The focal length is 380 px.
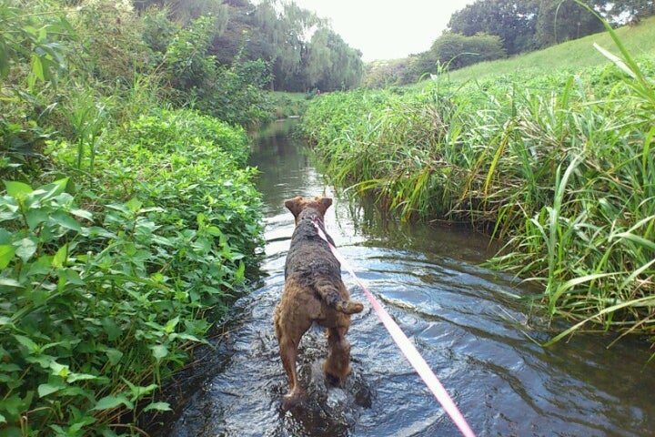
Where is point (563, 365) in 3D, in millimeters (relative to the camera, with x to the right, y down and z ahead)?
(1598, 995, 2592)

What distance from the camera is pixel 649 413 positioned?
214 cm

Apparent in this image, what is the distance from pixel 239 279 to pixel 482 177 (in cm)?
354

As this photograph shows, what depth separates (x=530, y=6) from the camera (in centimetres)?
4656

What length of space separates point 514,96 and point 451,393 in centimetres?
384

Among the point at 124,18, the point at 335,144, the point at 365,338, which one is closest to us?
the point at 365,338

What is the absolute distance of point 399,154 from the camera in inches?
264

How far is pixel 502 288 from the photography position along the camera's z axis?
3.71m

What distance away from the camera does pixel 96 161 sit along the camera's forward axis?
11.4 ft

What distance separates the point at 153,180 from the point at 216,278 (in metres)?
1.44

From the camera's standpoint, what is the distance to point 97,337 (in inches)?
81.4

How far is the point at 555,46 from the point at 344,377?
3247cm

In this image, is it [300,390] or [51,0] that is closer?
[300,390]

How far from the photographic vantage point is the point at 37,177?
286cm

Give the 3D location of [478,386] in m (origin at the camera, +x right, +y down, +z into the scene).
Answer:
(0.97, 1.08, 2.46)

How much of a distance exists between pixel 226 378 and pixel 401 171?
13.9 feet

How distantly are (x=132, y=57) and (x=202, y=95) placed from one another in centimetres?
599

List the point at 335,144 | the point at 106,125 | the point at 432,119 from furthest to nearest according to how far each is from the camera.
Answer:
1. the point at 335,144
2. the point at 432,119
3. the point at 106,125

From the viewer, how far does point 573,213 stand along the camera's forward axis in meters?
3.72

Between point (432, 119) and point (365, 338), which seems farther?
point (432, 119)

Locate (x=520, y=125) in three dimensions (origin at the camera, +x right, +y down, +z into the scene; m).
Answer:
(2.21, -1.07, 4.38)

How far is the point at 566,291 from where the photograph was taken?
10.5 feet

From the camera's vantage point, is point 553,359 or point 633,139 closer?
point 553,359
